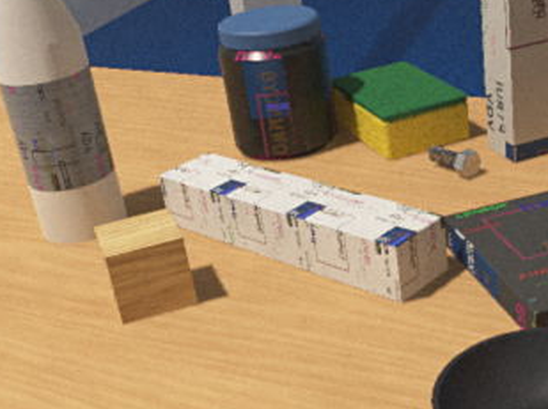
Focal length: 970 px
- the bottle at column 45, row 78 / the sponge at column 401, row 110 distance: 25.7 centimetres
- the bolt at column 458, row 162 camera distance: 69.3 centimetres
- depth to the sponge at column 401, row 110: 73.5 centimetres
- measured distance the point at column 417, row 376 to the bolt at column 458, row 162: 24.3 centimetres
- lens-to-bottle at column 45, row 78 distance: 64.7 centimetres
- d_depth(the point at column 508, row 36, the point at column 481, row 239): 10.5 centimetres
